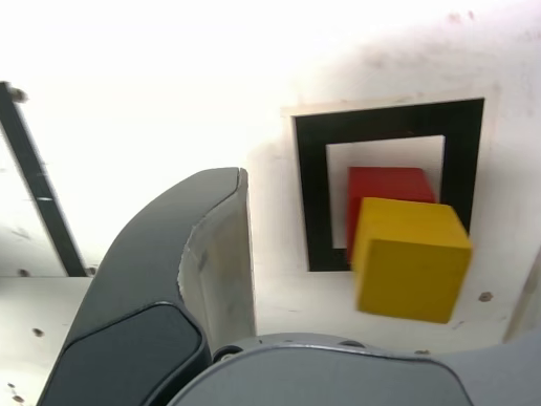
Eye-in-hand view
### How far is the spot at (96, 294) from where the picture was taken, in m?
The spot at (96, 294) sits about 0.076 metres away.

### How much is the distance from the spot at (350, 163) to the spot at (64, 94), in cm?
Just about 17.6 centimetres.

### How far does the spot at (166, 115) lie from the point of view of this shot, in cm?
23.9 centimetres.

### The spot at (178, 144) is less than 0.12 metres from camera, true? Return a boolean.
False

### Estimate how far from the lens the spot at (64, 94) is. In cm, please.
Its depth is about 24.0 centimetres.

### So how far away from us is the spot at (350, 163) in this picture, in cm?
It's 23.9 centimetres away.

